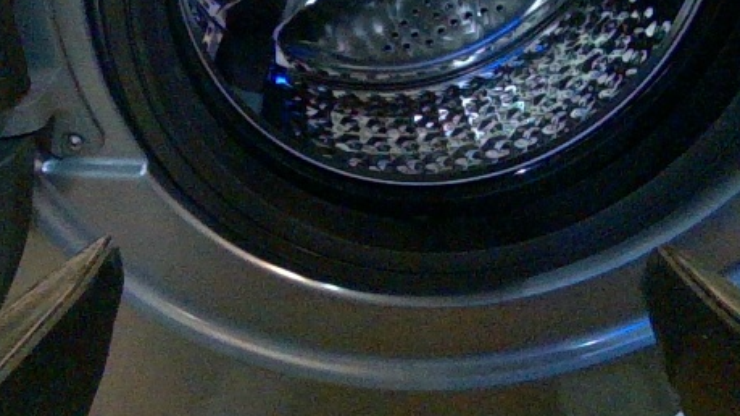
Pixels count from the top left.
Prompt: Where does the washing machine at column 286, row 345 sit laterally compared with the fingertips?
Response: I'd say 3.0 cm to the left.

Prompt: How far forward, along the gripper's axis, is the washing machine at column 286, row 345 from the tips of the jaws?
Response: That'd be 22.3 cm.

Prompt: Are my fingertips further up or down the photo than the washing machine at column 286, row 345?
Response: In the photo, the fingertips appear further up.

